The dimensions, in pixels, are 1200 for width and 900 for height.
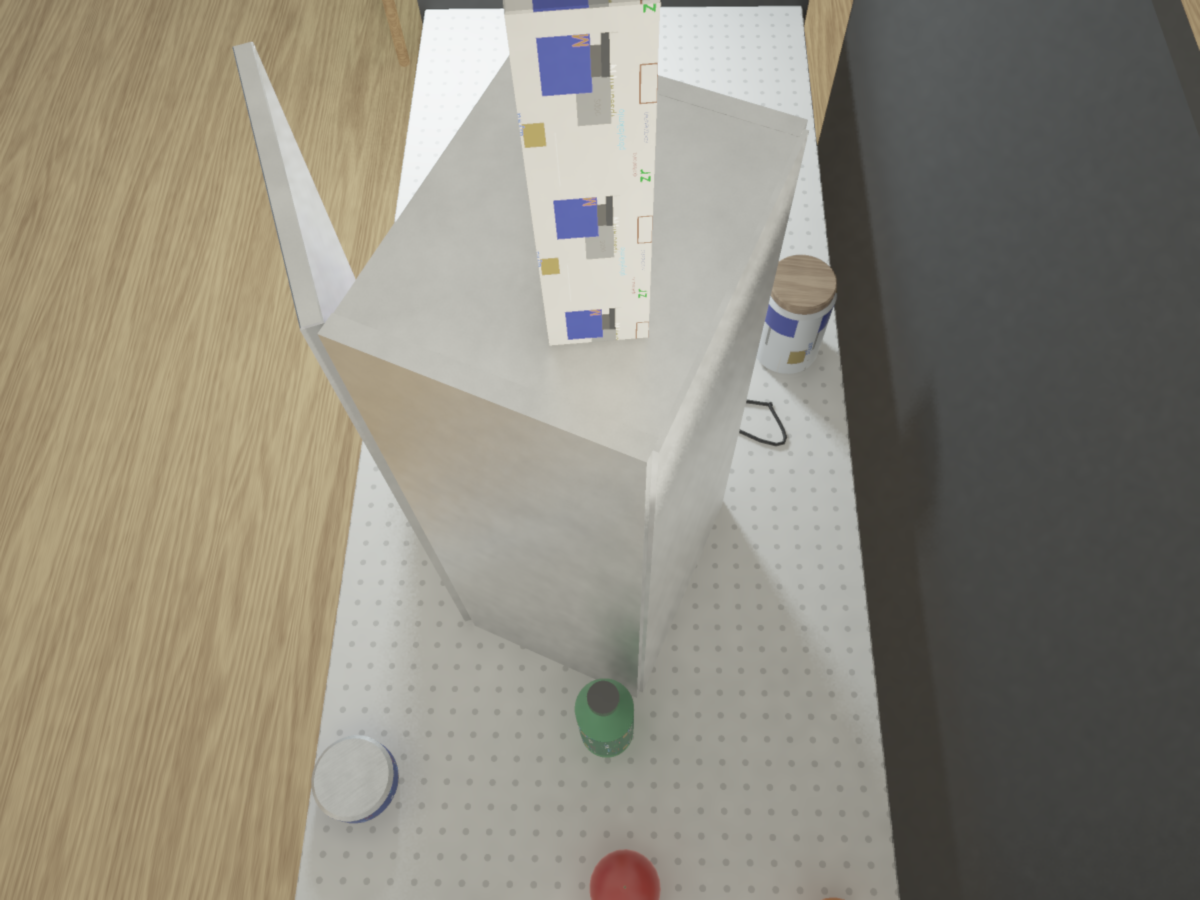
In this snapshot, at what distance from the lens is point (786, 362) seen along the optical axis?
1.17 metres

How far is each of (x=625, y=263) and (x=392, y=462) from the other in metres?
0.29

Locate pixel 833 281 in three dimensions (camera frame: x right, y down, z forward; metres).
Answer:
(0.272, -0.196, 1.088)

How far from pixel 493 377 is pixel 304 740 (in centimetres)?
135.5

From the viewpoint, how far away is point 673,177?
57.1 centimetres

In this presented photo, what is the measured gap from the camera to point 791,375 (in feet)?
3.94

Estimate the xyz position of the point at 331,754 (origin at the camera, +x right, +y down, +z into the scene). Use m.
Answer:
(-0.280, 0.318, 0.976)

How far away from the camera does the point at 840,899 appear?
2.956 feet

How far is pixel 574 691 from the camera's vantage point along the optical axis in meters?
1.03

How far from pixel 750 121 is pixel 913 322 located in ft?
2.18

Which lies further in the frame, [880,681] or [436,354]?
[880,681]

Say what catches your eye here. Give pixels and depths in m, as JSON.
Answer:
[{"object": "box", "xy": [589, 157], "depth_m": 0.392}, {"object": "bottle", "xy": [605, 717], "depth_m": 0.869}]

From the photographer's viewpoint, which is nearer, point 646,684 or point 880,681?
point 646,684

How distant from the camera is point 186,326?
205.4 centimetres

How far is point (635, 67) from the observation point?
352 millimetres

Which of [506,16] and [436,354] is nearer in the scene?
[506,16]

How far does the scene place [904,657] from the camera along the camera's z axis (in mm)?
1211

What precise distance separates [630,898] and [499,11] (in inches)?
51.72
